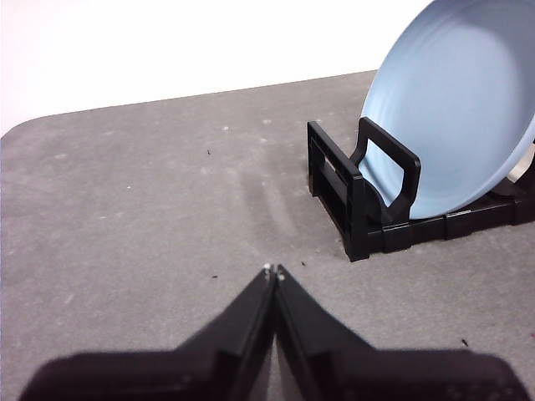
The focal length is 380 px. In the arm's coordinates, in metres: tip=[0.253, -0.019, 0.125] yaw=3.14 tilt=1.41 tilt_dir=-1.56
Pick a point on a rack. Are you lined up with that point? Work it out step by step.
Rack: at (357, 209)
Spot straight below the gripper: below the image
Offset right in the image: about 0.057 m
Offset up in the image: about 0.142 m
Image right, in the arm's axes = (cos(yaw), sin(yaw)) = (cos(3.14), sin(3.14)) = (-1.000, 0.002)
Image up, in the arm's axes = (-sin(yaw), cos(yaw)) = (-0.002, -1.000)
Move = offset right * image right + offset up * image up = 0.057 * (-1.000, 0.002) + 0.142 * (-0.002, -1.000) = (-0.057, -0.142) m
Target = tip + move = (0.253, -0.019) + (-0.057, -0.142) = (0.196, -0.161) m
Length of the move = sqrt((-0.057)^2 + (-0.142)^2) = 0.153 m
Lined up (within 0.02 m)? 0.153 >= 0.02, so no
